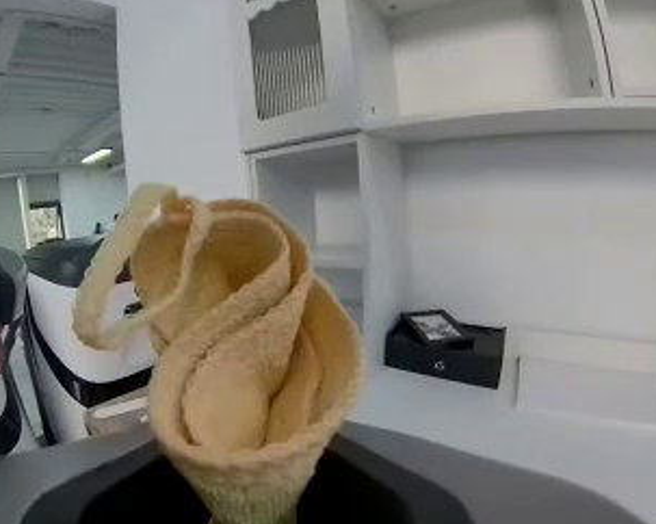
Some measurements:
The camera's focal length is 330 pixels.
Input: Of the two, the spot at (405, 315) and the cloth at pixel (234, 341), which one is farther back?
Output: The spot at (405, 315).
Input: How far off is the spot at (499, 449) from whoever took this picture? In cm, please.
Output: 47.3 cm.
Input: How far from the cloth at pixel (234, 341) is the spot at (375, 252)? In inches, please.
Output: 23.2 in.
